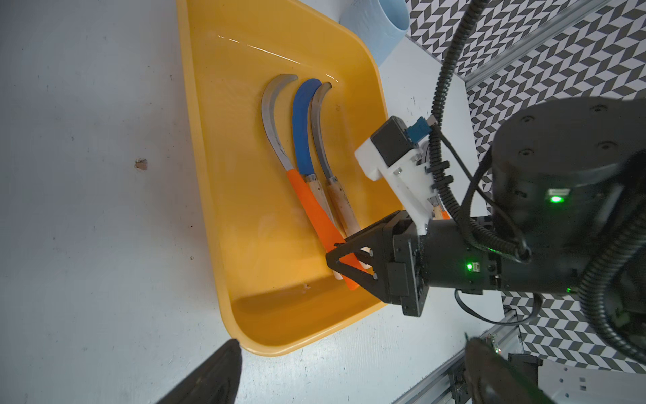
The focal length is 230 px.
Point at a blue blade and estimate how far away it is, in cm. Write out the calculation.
Location: (306, 91)
Edge pixels: (300, 174), (308, 80)
Apparent size = √((308 - 300)² + (174 - 80)²) = 94 px
True size ≈ 13.7 cm
Distance from the camera = focal length × true size / apparent size = 230 × 13.7 / 94 = 33.5 cm
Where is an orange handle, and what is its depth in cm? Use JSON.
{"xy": [328, 233], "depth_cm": 27.0}
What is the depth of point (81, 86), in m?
0.198
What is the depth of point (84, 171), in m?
0.191
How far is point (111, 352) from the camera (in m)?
0.183
